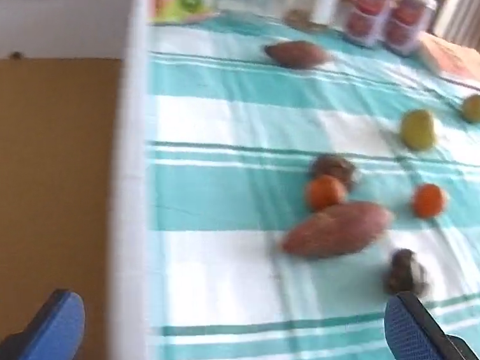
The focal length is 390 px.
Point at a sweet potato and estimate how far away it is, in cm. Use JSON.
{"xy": [340, 229], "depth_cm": 27.8}
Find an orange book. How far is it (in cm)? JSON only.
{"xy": [461, 65], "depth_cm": 63.6}
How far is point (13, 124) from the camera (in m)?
0.32
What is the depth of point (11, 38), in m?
0.38
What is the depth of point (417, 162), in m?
0.41
